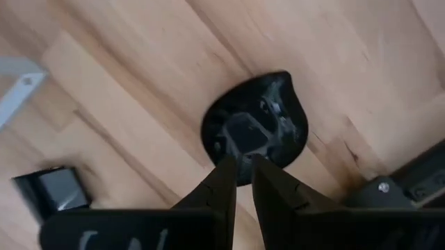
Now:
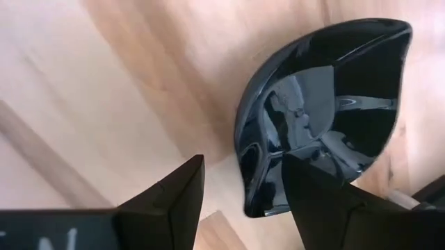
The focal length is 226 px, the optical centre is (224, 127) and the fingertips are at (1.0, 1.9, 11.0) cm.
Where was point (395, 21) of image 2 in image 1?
[279, 73]
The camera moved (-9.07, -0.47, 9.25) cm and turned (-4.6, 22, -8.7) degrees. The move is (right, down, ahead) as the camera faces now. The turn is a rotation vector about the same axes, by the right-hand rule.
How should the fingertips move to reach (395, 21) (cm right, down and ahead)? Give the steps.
Same point in image 1: (279, 73)
Lens distortion: small
Without the rotation = (279, 73) rotated by (4.6, -22, 8.7) degrees = (200, 57)
Shift in x = 200 - 395 = -195 px
Pixels from centre = 200 - 224 = -24 px
Depth = (focal length · move right - pixels from centre · move ahead) / shift = (226 · (-9.07) - (-24) · 9.25) / (-195) = (-2049.82 - (-222)) / (-195) = -1827.82 / (-195) = 9.4 cm
Right of the camera = (x - centre x) · depth / focal length = (395 - 224) · 9.4 / 226 = 7.1 cm
Down from the camera = (y - centre y) · depth / focal length = (21 - 127) · 9.4 / 226 = -4.4 cm
From the fingertips = (right, down, depth) - fingertips = (7.1, -4.4, 9.4) - (1.0, 1.9, 11.0) = (6.1, -6.3, -1.6) cm
Between the fingers? no
